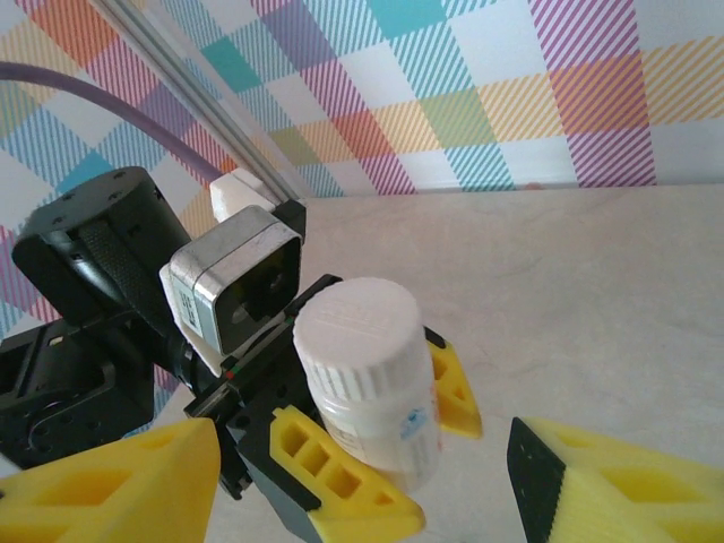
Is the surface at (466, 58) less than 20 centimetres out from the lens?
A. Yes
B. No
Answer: B
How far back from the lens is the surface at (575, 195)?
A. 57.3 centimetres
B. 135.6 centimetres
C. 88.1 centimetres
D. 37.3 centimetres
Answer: A
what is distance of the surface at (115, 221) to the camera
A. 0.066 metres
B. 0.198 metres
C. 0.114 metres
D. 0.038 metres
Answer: B
